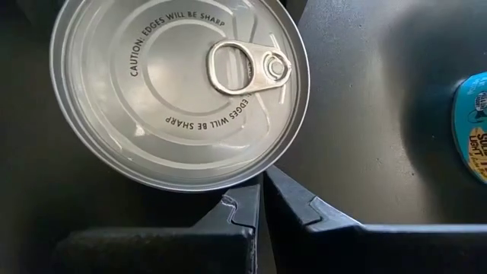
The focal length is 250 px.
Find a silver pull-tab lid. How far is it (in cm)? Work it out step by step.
Position in the image: (269, 61)
Edge pixels: (208, 67), (291, 67)
Size in the image = 291 − 208 = 83 px
True size ≈ 3.0 cm
Distance = focal length × true size ÷ size in the image = 250 × 3.0 ÷ 83 = 9.0 cm
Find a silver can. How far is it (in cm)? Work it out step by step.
Position in the image: (179, 73)
Edge pixels: (57, 95), (308, 95)
Size in the image = 308 − 57 = 251 px
True size ≈ 7.9 cm
Distance = focal length × true size ÷ size in the image = 250 × 7.9 ÷ 251 = 7.9 cm
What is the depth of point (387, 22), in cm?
16.4
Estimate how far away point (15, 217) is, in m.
0.091
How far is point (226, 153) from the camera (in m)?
0.082
